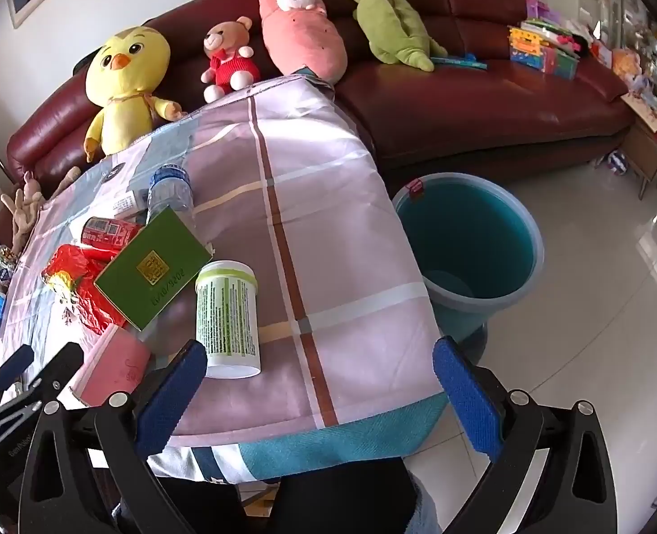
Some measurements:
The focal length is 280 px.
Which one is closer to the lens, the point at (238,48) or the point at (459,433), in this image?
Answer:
the point at (459,433)
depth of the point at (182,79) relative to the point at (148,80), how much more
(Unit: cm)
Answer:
~11.3 cm
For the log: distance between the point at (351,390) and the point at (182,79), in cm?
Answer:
~106.8 cm
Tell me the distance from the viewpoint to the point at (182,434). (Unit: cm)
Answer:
~18.3 cm
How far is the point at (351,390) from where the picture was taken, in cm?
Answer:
~19.3 cm
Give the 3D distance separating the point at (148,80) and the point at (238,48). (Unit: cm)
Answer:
~31.8 cm
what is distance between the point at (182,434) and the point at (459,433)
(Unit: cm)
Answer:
~63.3 cm
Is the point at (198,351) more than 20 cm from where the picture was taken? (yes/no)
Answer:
no
